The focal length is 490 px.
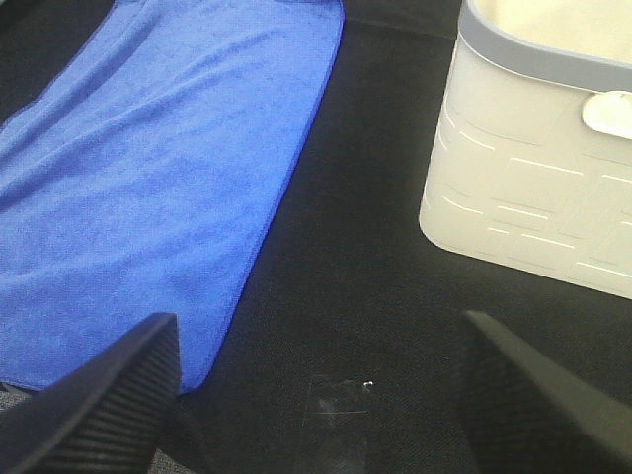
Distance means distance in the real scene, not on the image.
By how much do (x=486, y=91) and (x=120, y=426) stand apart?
27.8cm

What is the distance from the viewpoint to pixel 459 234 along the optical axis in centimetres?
40.9

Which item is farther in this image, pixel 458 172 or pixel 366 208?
pixel 366 208

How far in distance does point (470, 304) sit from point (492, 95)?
17.8 centimetres

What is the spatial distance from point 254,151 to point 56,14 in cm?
35.2

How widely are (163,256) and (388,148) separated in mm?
249

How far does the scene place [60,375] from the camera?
1.133 ft

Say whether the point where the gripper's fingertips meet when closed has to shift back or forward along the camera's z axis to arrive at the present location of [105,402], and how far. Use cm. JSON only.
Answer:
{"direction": "back", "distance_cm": 4.0}

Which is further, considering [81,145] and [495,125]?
[81,145]

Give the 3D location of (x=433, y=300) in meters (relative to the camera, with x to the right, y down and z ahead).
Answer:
(0.095, 0.066, 0.402)

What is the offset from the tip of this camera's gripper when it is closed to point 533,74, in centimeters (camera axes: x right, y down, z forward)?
(12.1, -11.2, 15.7)

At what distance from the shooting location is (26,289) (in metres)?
0.383

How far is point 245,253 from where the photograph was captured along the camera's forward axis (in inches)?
16.51

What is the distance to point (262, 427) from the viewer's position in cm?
33.4

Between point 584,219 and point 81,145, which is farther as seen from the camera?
point 81,145

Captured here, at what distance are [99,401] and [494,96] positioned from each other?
0.282 metres

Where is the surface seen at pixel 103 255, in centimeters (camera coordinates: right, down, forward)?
(-17.5, 2.9, 40.8)

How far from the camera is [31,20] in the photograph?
61.9 cm

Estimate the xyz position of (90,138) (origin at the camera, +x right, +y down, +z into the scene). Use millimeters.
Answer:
(-220, -79, 486)

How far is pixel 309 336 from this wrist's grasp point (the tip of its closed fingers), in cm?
26.2

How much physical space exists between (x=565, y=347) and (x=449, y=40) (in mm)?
425

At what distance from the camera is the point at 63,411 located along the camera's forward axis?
0.247 ft

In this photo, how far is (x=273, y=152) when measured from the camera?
49.9cm

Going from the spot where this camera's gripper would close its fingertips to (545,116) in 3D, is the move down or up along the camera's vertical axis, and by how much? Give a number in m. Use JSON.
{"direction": "up", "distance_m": 0.093}

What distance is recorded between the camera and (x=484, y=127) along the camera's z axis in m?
0.319
